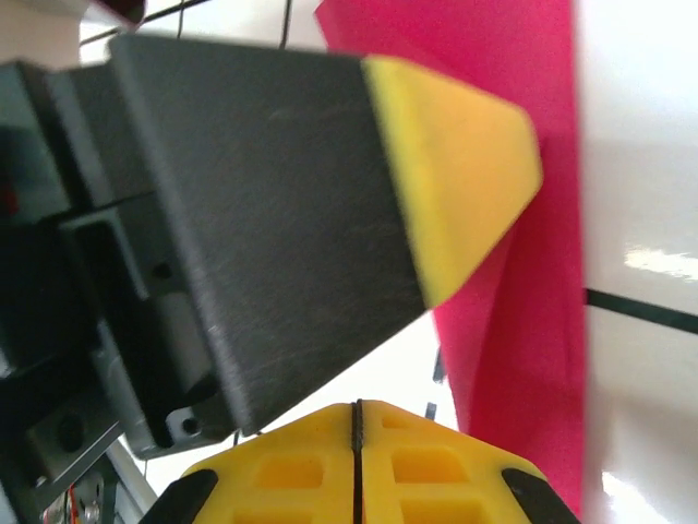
Report the depth value at the paper seen at (534, 328). No need to be exact.
0.11 metres
distance camera the point at (407, 399)
No need to be exact.
0.14 metres
From the camera's point of view, which is nearer: the point at (133, 473) or the point at (578, 370)?
The point at (578, 370)
Determine the distance from the paper seen at (534, 328) to the point at (348, 412). No need to be exact.
0.06 metres
For my depth test, please say which of the point at (348, 412) and the point at (240, 200) is the farther object.
The point at (348, 412)
distance camera the point at (369, 154)
No need to be exact.
0.06 metres
